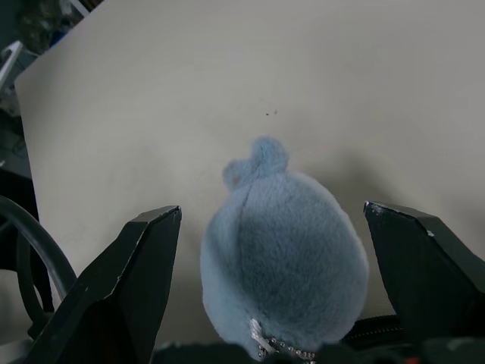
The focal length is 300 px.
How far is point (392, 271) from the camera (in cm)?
8.6
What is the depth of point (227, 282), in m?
0.098
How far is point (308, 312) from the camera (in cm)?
9.4
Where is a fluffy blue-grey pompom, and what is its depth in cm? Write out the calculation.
Pixel: (284, 242)
Opposite edges: (219, 208), (345, 334)
Apparent size = √((345 − 219)² + (334 − 208)²) = 178 px
Physical size ≈ 5.9 cm
Depth = focal length × physical size / apparent size = 300 × 5.9 / 178 = 9.9 cm
